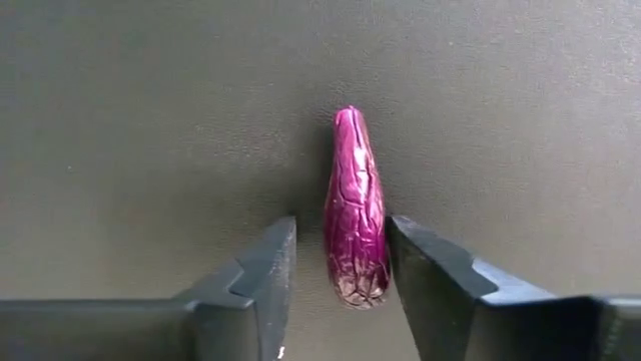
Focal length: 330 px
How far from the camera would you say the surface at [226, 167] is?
10.4 centimeters

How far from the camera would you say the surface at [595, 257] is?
11.1 centimeters

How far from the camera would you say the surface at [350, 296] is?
9.2 centimeters

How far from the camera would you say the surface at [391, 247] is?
10.4 centimeters

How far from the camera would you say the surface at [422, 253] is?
8.1 centimeters

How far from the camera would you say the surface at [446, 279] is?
7.1 centimeters

